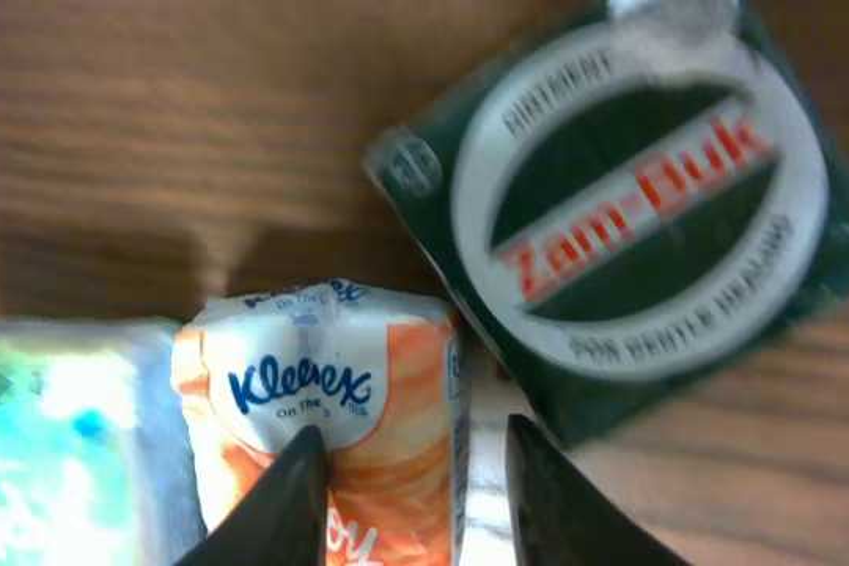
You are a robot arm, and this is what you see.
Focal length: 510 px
Compared with the right side of the image, does the left side show more or less of the Zam-Buk tin at (645, 220)? Return JSON.
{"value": "less"}
Of the right or left border of the picture, which does the Zam-Buk tin at (645, 220) sit nearer to? Return JSON.
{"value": "right"}
